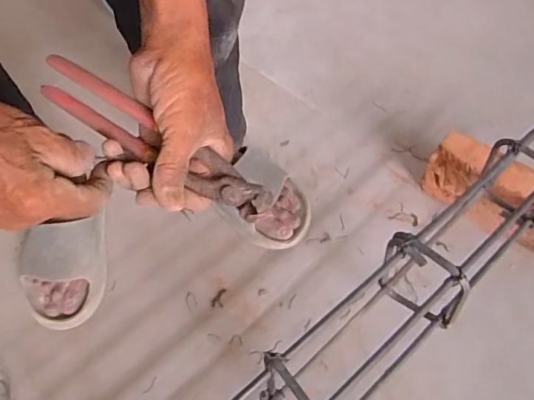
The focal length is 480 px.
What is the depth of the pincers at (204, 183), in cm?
36.9
